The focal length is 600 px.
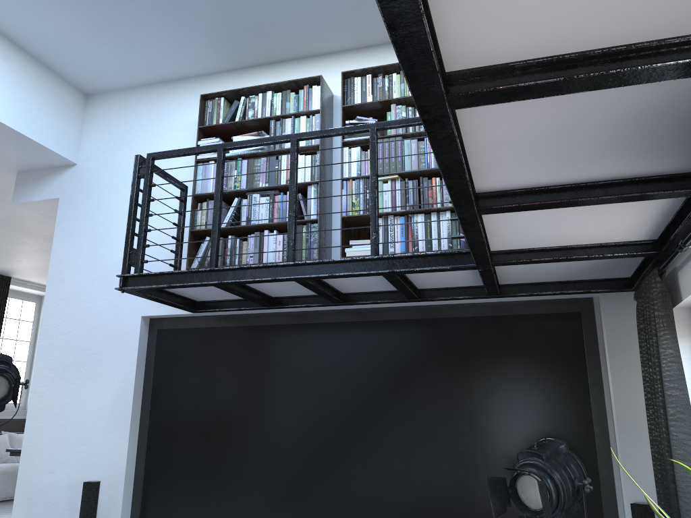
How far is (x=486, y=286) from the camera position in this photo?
12.0ft

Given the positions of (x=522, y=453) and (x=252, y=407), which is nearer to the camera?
(x=522, y=453)

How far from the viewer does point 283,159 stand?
445 cm

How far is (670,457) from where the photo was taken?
280 cm

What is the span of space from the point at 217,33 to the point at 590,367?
362 centimetres

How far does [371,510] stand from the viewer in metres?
3.95

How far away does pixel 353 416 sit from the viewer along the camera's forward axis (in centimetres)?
416

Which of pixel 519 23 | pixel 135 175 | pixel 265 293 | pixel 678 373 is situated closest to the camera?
pixel 519 23

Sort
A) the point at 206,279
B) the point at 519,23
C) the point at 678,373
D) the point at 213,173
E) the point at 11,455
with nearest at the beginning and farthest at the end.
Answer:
the point at 519,23 → the point at 678,373 → the point at 206,279 → the point at 213,173 → the point at 11,455

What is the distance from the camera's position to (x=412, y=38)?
1240mm

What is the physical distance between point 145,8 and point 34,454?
353 cm

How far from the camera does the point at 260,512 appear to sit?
4.16 metres

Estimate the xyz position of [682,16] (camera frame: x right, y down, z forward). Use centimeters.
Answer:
(73, -47, 129)

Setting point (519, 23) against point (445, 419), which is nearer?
point (519, 23)

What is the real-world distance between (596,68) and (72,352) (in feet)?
15.1

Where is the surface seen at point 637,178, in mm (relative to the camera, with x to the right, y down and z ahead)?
(1053, -204, 2158)

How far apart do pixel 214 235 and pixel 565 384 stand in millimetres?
2412

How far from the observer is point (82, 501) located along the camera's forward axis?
13.8 ft

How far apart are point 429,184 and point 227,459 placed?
8.04 ft

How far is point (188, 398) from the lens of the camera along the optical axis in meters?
4.56

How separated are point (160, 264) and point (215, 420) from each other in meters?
1.32

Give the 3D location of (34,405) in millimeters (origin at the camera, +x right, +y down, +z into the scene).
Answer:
(-2492, 1369, 4794)

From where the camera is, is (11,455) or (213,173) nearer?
(213,173)
